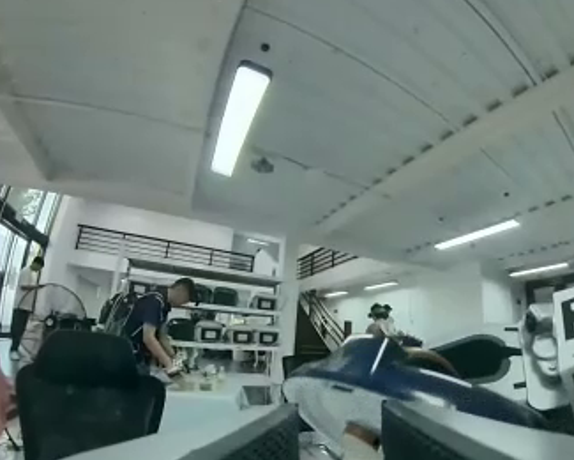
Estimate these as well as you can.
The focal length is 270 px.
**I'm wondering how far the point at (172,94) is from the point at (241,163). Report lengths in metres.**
1.013 metres

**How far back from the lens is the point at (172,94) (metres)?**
1.980 metres

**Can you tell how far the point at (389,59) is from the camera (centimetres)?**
154.7 centimetres

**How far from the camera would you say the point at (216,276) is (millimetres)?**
3224 millimetres

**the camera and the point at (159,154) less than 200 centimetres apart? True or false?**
false

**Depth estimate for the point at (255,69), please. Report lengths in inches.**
55.7 inches

